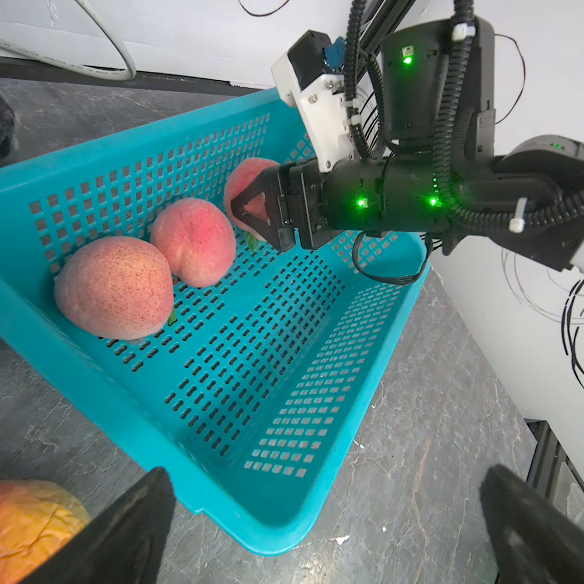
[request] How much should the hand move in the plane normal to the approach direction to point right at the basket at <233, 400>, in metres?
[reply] 0.086 m left / 0.132 m down
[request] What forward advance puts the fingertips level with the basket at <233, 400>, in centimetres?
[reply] 16.9 cm
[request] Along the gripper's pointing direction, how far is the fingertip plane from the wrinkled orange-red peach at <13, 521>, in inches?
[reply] 1.3 in
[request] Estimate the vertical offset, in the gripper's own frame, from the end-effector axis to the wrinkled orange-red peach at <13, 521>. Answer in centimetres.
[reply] 7.8 cm down
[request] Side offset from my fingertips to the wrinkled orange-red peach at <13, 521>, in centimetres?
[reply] 15.5 cm left
